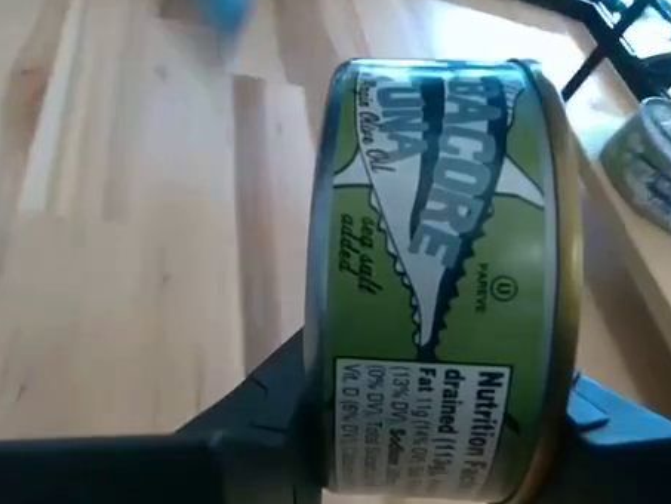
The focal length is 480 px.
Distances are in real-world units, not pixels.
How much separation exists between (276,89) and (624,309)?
0.253m

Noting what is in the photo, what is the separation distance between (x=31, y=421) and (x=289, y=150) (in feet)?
0.566

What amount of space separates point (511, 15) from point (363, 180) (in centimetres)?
51.3

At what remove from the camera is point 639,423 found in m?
0.058

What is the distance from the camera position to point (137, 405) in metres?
0.174

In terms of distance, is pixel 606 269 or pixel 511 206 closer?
pixel 511 206

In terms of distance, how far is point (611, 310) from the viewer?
0.921ft

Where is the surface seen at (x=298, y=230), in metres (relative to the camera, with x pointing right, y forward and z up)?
(-0.018, 0.240, 0.011)

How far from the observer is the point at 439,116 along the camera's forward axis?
0.068 meters

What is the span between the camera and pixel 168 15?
0.303 metres

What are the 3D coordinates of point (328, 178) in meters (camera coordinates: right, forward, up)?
(-0.001, 0.066, 0.010)

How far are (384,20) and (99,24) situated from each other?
0.708 feet

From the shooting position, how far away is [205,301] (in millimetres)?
204

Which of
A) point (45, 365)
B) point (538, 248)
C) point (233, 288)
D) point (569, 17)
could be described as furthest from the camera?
point (569, 17)

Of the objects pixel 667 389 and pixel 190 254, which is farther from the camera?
pixel 667 389

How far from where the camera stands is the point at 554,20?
1.695 ft

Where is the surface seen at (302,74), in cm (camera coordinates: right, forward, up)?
(-2.1, 31.3, 11.5)

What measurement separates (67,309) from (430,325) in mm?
168

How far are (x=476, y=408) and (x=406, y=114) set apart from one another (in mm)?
42

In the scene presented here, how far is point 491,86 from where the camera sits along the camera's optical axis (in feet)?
0.231

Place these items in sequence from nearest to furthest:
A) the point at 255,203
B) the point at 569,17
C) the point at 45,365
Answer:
the point at 45,365 < the point at 255,203 < the point at 569,17

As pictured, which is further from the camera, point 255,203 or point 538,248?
point 255,203

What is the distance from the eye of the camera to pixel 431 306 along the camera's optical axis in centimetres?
6.0
